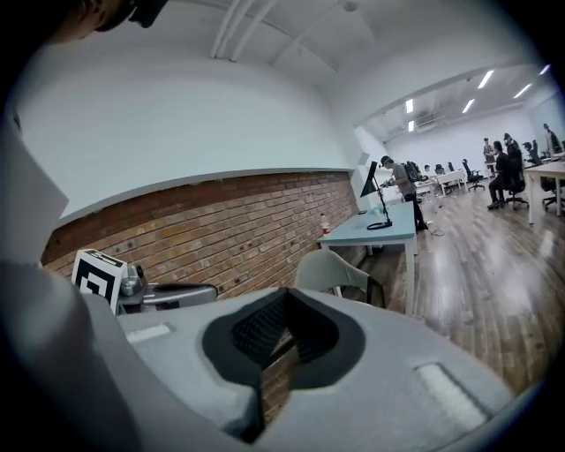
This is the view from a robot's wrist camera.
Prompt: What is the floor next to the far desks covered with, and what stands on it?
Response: Wood-look flooring, with office chairs on it.

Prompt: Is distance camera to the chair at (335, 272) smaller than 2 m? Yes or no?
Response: Yes

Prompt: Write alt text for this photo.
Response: A fisheye view past a gripper shows a bright office with a brick wall, desks and several people.

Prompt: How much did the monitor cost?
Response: Can't tell from a photo.

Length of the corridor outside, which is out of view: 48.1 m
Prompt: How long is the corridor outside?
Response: The corridor outside is given as 48.1 m long.

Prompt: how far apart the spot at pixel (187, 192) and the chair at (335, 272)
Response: 1.025 m

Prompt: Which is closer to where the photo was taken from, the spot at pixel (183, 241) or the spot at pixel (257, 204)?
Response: The spot at pixel (183, 241)

